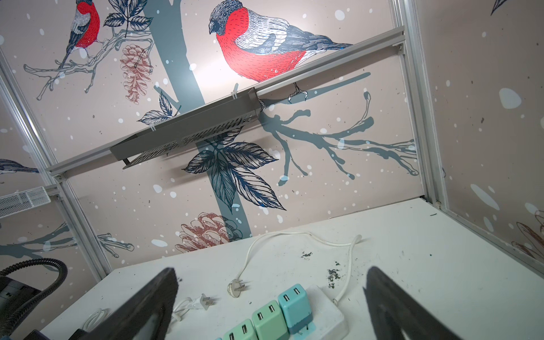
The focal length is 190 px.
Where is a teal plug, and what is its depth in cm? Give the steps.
Location: (293, 300)
Endpoints: (282, 313), (309, 304)
Apparent size = sqrt((309 - 282)^2 + (313 - 304)^2) = 28 px
Real size ≈ 4.2 cm
Depth = focal length * real size / apparent size = 190 * 4.2 / 28 = 28.5 cm
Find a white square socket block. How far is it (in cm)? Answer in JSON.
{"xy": [327, 327], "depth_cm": 27.5}
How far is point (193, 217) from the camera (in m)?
0.69
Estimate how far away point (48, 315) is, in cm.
61.0
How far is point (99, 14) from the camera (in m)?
0.60
